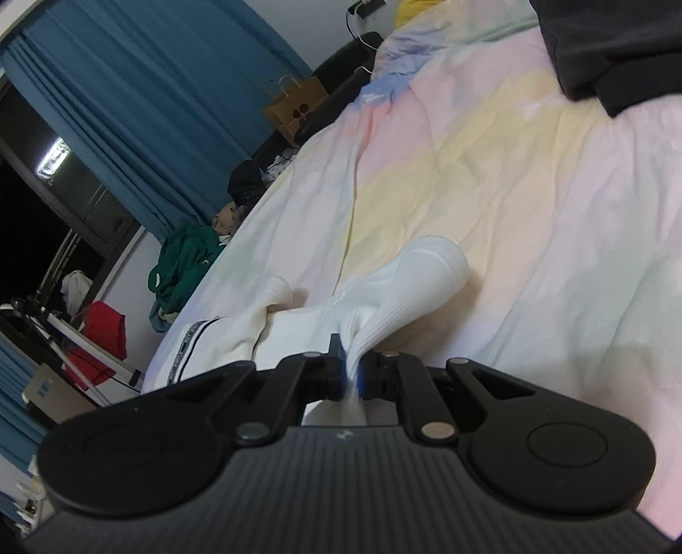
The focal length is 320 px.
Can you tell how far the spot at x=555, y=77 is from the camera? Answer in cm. 26.6 cm
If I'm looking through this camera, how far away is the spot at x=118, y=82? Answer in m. 1.084 m
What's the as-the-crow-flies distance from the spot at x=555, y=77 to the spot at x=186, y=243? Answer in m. 1.287 m
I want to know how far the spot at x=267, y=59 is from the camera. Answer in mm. 1532 mm
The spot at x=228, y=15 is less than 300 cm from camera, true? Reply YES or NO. YES
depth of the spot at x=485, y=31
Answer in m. 0.422 m
